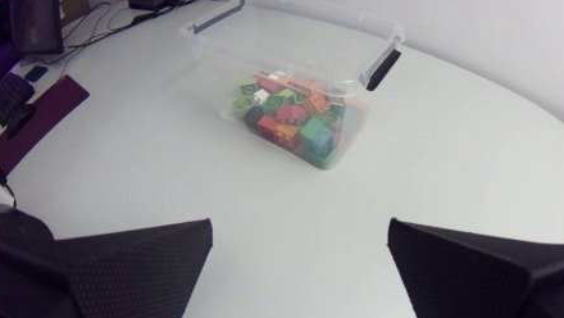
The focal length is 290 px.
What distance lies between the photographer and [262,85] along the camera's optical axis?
355mm

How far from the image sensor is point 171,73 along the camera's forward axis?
0.625 m

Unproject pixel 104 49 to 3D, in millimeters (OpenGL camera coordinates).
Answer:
(-594, 354, -786)

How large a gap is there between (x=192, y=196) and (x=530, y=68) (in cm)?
75.4

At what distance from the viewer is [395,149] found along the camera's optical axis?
0.438 meters

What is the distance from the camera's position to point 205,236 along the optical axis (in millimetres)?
100

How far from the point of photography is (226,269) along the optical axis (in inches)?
13.26

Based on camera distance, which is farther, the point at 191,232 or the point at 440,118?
the point at 440,118

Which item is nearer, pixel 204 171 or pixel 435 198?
pixel 435 198

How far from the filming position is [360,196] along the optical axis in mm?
390

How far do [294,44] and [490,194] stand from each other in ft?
1.351

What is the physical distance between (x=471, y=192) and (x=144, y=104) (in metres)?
0.629

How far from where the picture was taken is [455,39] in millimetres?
562

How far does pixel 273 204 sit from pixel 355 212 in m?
0.111

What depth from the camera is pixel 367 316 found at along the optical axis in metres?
0.287

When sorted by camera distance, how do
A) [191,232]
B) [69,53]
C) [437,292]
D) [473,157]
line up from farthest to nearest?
[69,53] → [473,157] → [191,232] → [437,292]

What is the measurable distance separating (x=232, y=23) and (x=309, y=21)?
13.2 centimetres

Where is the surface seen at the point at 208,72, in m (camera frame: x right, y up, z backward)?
(-0.113, 0.130, -0.421)

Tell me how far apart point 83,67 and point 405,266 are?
97.5 centimetres

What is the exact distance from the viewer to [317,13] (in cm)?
41.9

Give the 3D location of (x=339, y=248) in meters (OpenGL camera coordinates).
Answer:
(0.069, -0.111, -0.345)

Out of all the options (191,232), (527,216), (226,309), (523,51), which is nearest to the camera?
(191,232)

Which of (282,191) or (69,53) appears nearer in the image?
(282,191)
